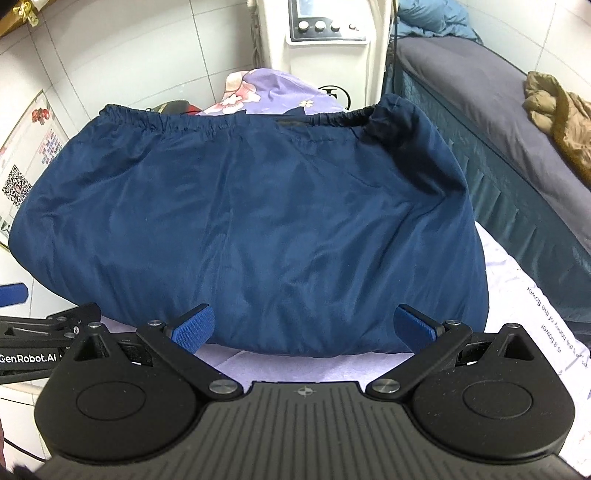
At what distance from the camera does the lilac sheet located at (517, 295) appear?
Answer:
39.5 cm from the camera.
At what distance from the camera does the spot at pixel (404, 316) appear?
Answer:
11.5 cm from the camera.
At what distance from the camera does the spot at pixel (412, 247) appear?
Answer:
22.7 cm from the camera.
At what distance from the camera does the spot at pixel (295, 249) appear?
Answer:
23.3 cm from the camera.
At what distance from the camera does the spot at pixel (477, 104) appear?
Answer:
73.1 cm from the camera.
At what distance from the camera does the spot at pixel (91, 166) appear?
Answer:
23.9 cm from the camera.
